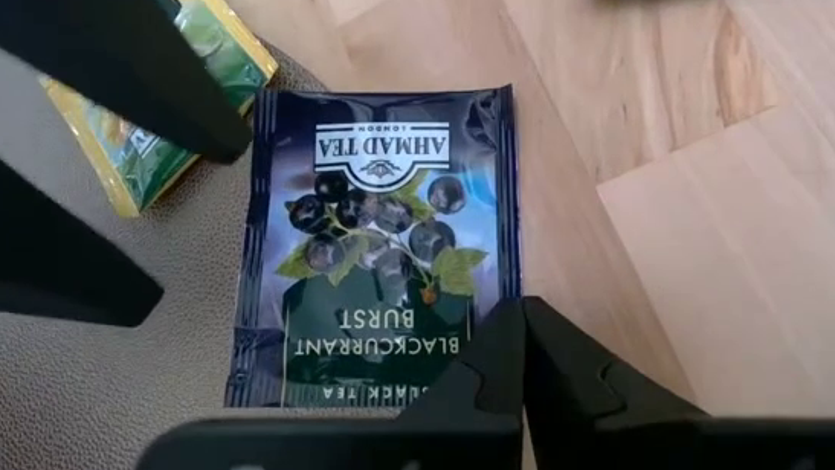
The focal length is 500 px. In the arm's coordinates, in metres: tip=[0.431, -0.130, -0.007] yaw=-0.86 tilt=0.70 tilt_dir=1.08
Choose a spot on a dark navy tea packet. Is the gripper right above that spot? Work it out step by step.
Dark navy tea packet: pixel (379, 254)
Where the gripper would land: (523, 324)
Error right in the picture ≈ -0.027 m
Error up in the picture ≈ 0.014 m
Picture right, in the arm's axes = (cos(yaw), sin(yaw)) = (cos(-0.86), sin(-0.86)) = (0.652, -0.758)
Picture up, in the arm's axes = (-sin(yaw), cos(yaw)) = (0.758, 0.652)
Move = error right × picture right + error up × picture up = -0.027 × (0.652, -0.758) + 0.014 × (0.758, 0.652) = (-0.007, 0.030) m
New position = tip + move = (0.431, -0.130) + (-0.007, 0.030) = (0.424, -0.100) m
Distance to move = √((-0.007)² + 0.030²) = 0.031 m
Lined up (within 0.02 m)? 0.031 ≥ 0.02, so no
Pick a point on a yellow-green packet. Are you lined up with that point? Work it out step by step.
Yellow-green packet: pixel (139, 162)
Where the gripper would land: (523, 324)
Error right in the picture ≈ -0.100 m
Error up in the picture ≈ 0.044 m
Picture right, in the arm's axes = (cos(yaw), sin(yaw)) = (cos(-0.86), sin(-0.86)) = (0.652, -0.758)
Picture up, in the arm's axes = (-sin(yaw), cos(yaw)) = (0.758, 0.652)
Move = error right × picture right + error up × picture up = -0.100 × (0.652, -0.758) + 0.044 × (0.758, 0.652) = (-0.032, 0.104) m
New position = tip + move = (0.431, -0.130) + (-0.032, 0.104) = (0.399, -0.026) m
Distance to move = √((-0.032)² + 0.104²) = 0.109 m
Lined up (within 0.02 m)? 0.109 ≥ 0.02, so no
